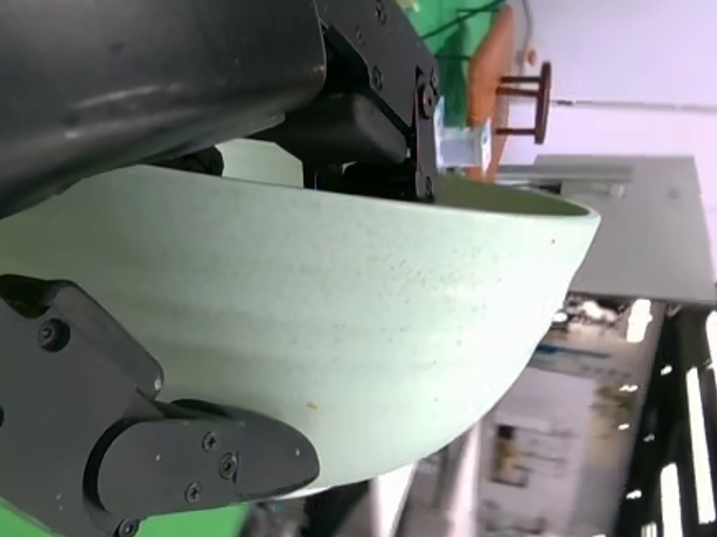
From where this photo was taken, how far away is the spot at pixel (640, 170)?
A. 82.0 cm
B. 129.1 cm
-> B
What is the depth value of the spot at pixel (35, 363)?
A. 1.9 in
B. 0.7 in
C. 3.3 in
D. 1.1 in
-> C
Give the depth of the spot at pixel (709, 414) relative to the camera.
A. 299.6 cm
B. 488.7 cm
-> B
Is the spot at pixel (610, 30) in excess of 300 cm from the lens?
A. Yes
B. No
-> B
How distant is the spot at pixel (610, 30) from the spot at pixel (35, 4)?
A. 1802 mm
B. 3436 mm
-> A
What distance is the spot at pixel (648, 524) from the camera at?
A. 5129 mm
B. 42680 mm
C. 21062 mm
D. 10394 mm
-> A
